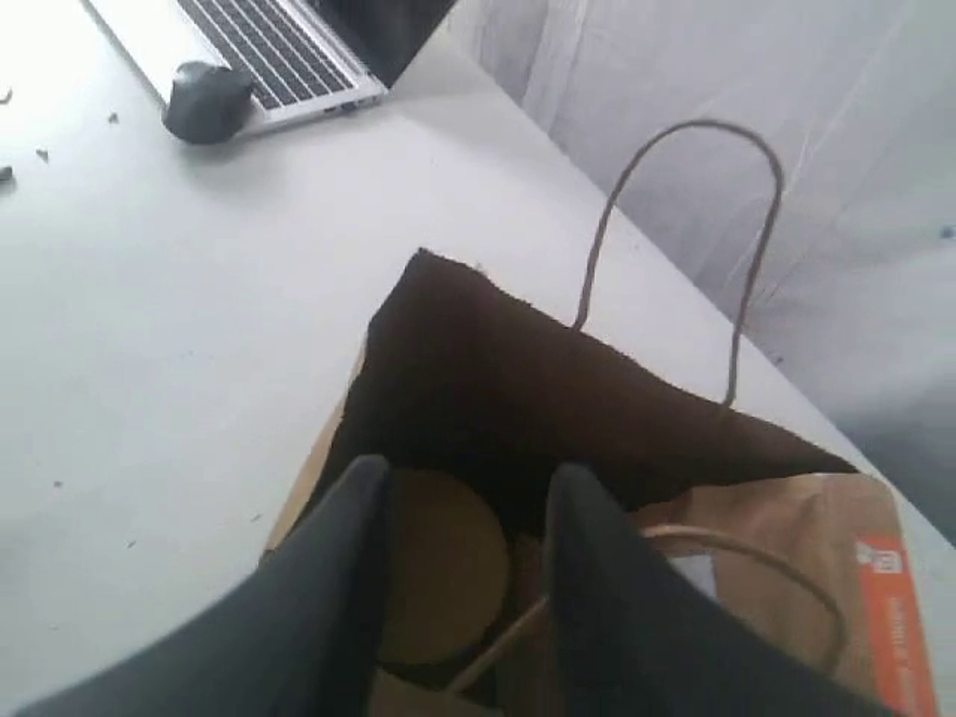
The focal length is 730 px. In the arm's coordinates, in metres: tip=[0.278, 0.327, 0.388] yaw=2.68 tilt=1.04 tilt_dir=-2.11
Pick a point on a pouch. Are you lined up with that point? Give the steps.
Pouch: pixel (807, 545)
Spot straight below the gripper: below the picture
Offset right in the picture: about 0.148 m
Offset up in the picture: about 0.060 m
Picture right, in the arm's axes = (cos(yaw), sin(yaw)) = (cos(2.68), sin(2.68)) = (-0.895, 0.445)
Picture up, in the arm's axes = (-sin(yaw), cos(yaw)) = (-0.445, -0.895)
Move = offset right * picture right + offset up * picture up = 0.148 * (-0.895, 0.445) + 0.060 * (-0.445, -0.895) = (-0.159, 0.012) m
Goal = tip + move = (0.278, 0.327) + (-0.159, 0.012) = (0.119, 0.339) m
Length of the move = sqrt((-0.159)^2 + 0.012^2) = 0.159 m
Lined up (within 0.02 m)? 0.159 >= 0.02, so no
